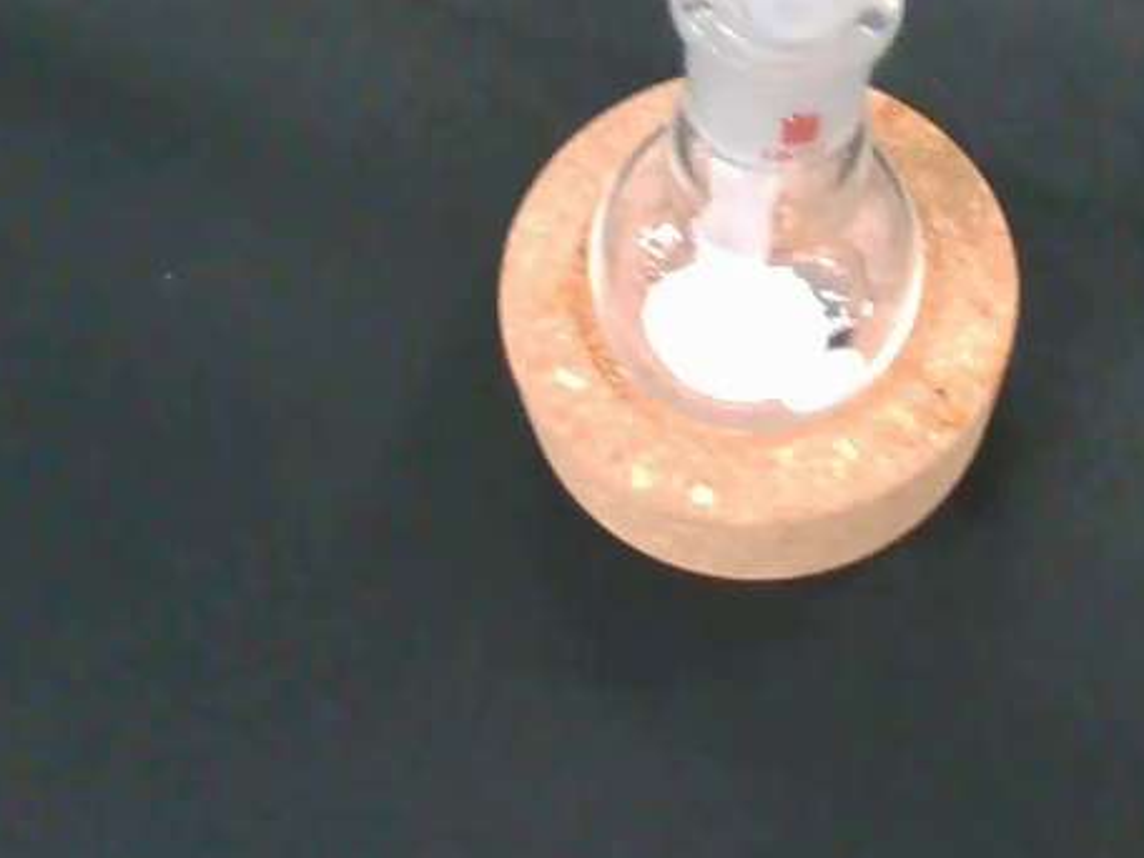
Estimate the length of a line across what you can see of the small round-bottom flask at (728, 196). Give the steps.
Physical size ~ 4.4 cm
Edges: (618, 178), (917, 227)
Size in the image = sqrt((917 - 618)**2 + (227 - 178)**2) = 303 px
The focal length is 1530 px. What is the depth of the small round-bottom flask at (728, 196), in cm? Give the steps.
Distance = focal length * physical size / size in the image = 1530 * 4.4 / 303 = 22.2 cm
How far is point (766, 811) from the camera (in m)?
0.228
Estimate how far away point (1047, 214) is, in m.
0.265
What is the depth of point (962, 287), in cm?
22.6
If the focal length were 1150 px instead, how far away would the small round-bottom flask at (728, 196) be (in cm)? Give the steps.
Distance = focal length * physical size / size in the image = 1150 * 4.4 / 303 = 16.7 cm
